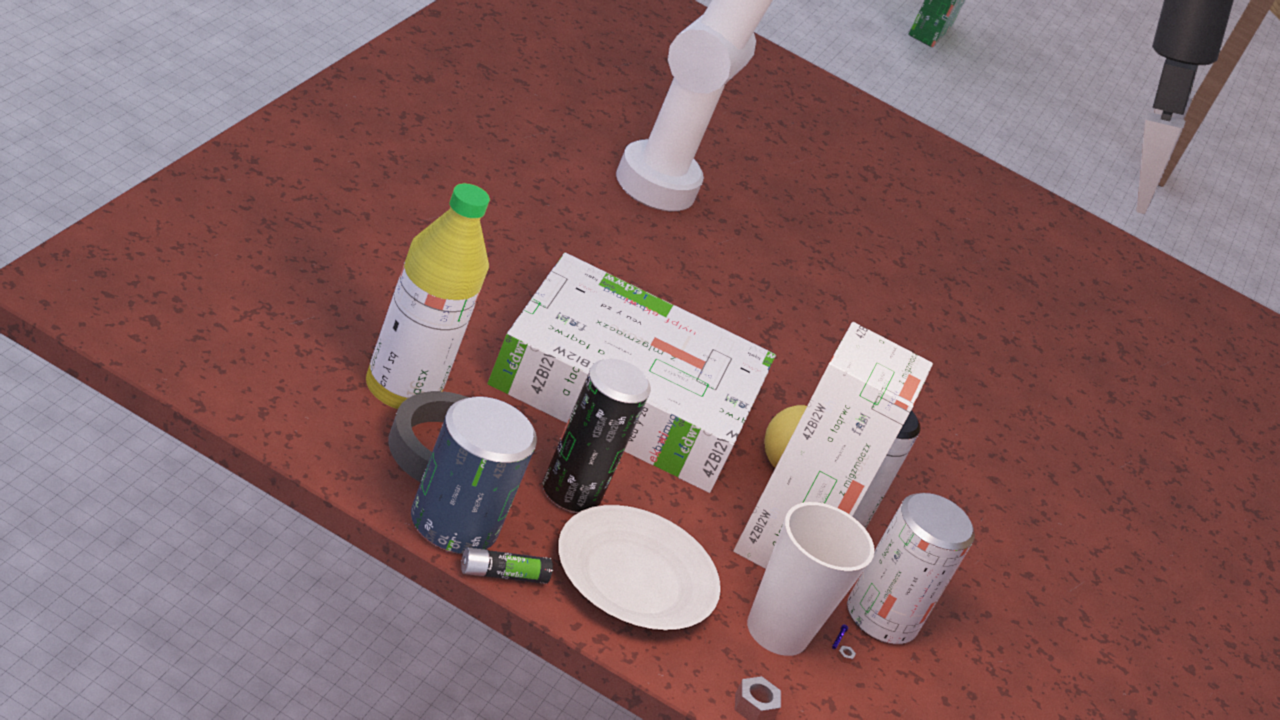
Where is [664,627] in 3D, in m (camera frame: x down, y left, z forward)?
(0.212, -0.019, 1.597)

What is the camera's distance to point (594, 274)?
188.0cm

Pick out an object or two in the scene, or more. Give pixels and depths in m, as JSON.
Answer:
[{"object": "can", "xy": [473, 474], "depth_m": 1.555}, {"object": "bottle", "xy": [432, 302], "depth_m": 1.658}]

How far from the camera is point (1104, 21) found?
474.7cm

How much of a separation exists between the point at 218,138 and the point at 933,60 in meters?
2.546

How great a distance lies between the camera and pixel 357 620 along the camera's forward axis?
7.917 ft

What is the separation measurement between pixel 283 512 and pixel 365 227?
699 millimetres

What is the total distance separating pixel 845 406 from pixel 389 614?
0.980m

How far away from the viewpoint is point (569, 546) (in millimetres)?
1639

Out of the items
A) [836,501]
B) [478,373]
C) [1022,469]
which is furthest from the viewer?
[1022,469]

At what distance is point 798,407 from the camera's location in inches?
71.70

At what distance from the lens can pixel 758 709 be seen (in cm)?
156.6

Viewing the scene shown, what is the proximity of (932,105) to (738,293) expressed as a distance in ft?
6.963

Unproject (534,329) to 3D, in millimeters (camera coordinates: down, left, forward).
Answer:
(-27, 93, 1779)

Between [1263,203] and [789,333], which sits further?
[1263,203]

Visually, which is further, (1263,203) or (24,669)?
(1263,203)

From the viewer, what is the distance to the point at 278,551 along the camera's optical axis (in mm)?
2457

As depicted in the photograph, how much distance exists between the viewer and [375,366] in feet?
5.643
